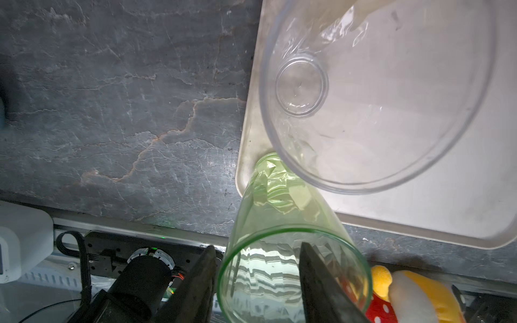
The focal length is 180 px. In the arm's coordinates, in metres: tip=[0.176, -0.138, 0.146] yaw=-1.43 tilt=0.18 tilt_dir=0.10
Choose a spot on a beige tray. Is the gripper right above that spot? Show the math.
Beige tray: pixel (456, 205)
Spot straight below the gripper: (257, 168)
Offset right in the picture ≈ 0.264 m
Offset up in the picture ≈ -0.055 m
Picture right, in the arm's axes = (cos(yaw), sin(yaw)) = (cos(-1.43), sin(-1.43)) = (0.140, -0.990)
Picture up, in the arm's axes = (-sin(yaw), cos(yaw)) = (0.990, 0.140)
Move = offset right * picture right + offset up * picture up = 0.264 * (0.140, -0.990) + (-0.055) * (0.990, 0.140) = (-0.017, -0.269) m
Target = tip + move = (0.176, -0.138) + (-0.017, -0.269) = (0.159, -0.407) m
Length of the move = sqrt((-0.017)^2 + (-0.269)^2) = 0.270 m
Lined up (within 0.02 m)? 0.270 >= 0.02, so no
